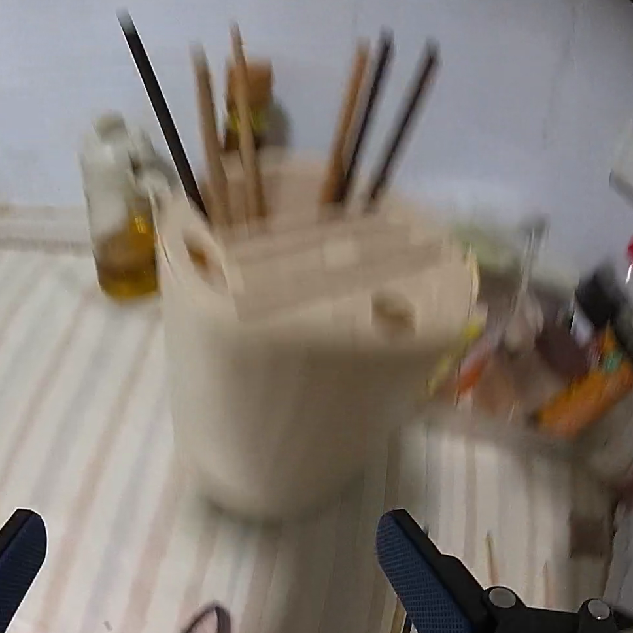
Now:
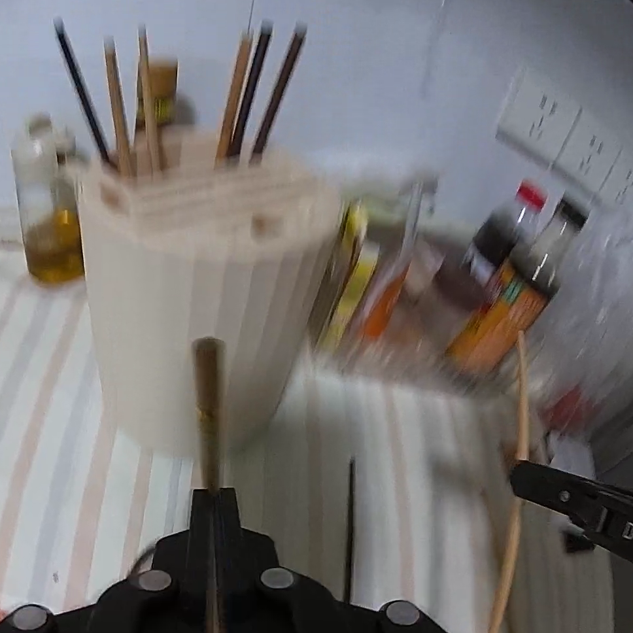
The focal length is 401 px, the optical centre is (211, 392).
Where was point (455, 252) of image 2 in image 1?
[556, 304]
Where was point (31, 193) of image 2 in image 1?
[101, 200]
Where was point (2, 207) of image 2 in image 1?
[71, 208]
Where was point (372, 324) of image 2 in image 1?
[466, 378]
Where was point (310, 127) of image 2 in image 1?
[417, 151]
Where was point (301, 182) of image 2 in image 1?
[424, 241]
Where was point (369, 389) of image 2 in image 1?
[452, 445]
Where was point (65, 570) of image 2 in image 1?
[118, 619]
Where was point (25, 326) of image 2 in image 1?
[93, 346]
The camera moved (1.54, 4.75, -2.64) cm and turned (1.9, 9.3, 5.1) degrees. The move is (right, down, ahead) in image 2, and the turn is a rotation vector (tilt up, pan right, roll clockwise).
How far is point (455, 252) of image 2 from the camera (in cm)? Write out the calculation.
Same point in image 1: (556, 304)
Lens distortion: too large to triangulate
Estimated depth ≈ 36.6 cm
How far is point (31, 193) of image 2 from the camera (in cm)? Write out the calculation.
Same point in image 1: (101, 200)
Lens distortion: too large to triangulate
Estimated depth ≈ 31.3 cm
